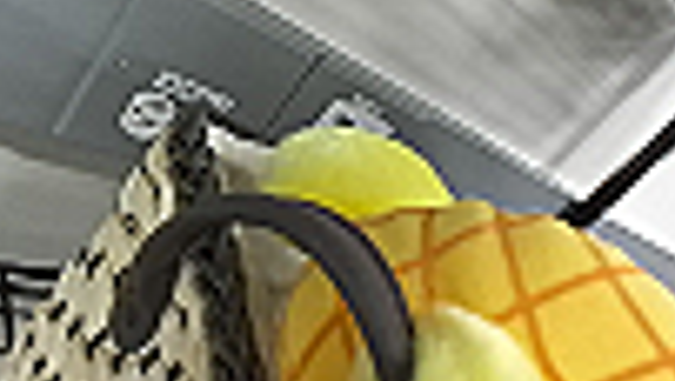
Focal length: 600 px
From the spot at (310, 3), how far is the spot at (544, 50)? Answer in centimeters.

26.7 centimeters.

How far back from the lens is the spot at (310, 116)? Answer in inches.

17.0 inches.

